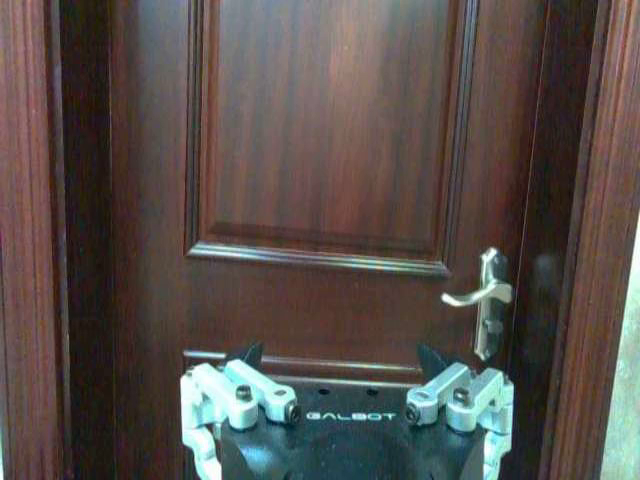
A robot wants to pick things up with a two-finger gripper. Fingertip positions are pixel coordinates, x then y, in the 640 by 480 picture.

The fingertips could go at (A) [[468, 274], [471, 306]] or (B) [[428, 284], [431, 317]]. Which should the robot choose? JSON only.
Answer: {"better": "A", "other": "slips"}

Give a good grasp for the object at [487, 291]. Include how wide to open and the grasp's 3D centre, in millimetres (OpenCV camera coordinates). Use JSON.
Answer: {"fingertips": [[469, 314], [476, 263]], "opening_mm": 64, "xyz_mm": [242, 56, 522]}

